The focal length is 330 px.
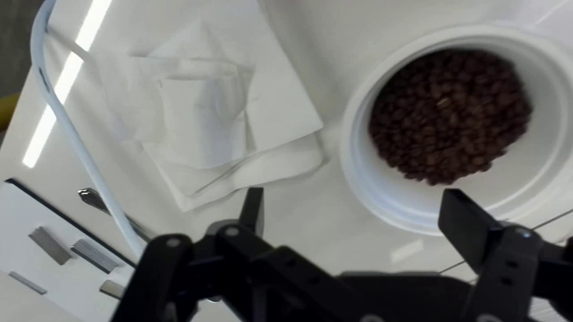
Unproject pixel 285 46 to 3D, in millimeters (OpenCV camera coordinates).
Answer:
(-2, -96, 272)

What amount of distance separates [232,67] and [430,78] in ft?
0.53

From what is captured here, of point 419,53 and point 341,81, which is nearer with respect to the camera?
point 419,53

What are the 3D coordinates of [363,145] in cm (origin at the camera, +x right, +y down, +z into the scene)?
(6.1, -1.4, 26.7)

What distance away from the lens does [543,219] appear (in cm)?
29.9

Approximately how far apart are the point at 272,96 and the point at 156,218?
230mm

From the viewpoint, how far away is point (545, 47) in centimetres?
18.6

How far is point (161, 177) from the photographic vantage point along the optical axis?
0.38 metres

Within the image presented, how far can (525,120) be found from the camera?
23.8 centimetres

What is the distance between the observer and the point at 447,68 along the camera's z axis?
230 millimetres

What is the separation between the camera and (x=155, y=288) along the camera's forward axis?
0.09 m

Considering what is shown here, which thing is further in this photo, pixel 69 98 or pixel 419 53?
pixel 69 98

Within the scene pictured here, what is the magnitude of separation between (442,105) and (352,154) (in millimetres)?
74

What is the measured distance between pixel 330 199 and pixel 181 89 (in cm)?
17.9

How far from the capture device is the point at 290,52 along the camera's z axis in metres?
0.27

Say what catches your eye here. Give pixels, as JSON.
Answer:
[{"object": "white cord", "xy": [72, 129]}]

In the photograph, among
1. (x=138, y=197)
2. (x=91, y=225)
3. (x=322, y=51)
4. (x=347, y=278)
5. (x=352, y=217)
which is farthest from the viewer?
(x=91, y=225)

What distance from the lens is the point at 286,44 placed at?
27.2cm
